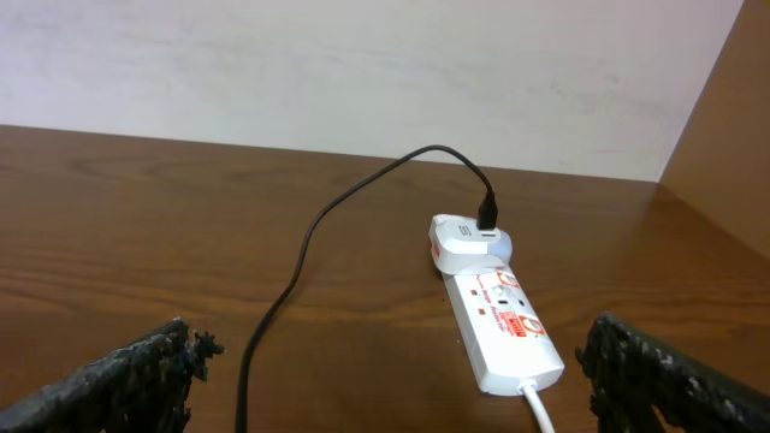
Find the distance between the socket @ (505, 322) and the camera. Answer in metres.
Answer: 0.302 metres.
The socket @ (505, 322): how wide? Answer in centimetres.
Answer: 6.2 centimetres.
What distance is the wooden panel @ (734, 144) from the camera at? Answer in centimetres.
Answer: 53.6 centimetres.
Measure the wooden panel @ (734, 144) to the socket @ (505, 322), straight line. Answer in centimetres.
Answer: 49.1 centimetres.
